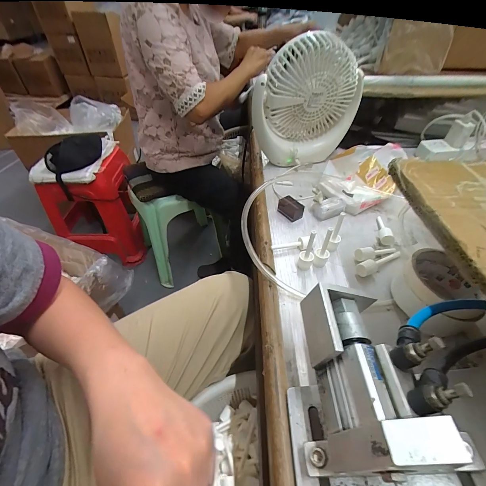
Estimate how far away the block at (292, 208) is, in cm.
43.7
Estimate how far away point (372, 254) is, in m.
0.362
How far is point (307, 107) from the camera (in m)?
0.445
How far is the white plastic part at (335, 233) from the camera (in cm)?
36.3
